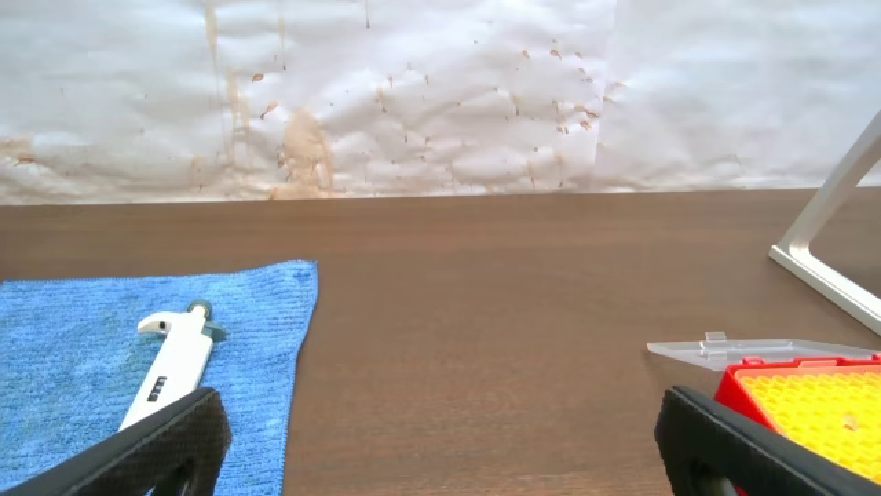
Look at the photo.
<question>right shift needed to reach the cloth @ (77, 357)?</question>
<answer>No.</answer>
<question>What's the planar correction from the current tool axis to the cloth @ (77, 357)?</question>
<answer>Left 28.6 cm and down 15.4 cm.</answer>
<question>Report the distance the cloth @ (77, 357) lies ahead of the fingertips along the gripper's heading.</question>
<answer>18.0 cm.</answer>
